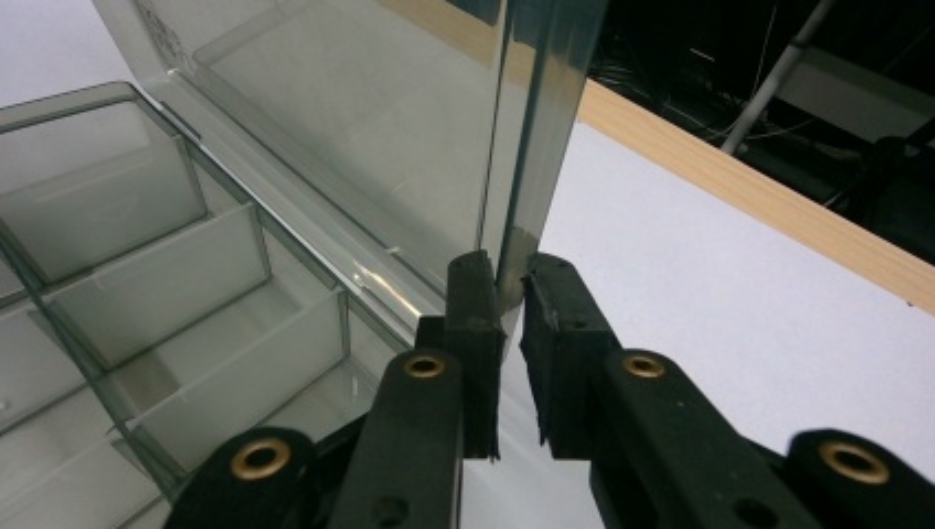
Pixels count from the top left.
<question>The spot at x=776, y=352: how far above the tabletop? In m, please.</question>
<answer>0.000</answer>
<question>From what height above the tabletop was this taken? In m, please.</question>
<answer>0.162</answer>
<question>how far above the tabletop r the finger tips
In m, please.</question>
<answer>0.075</answer>
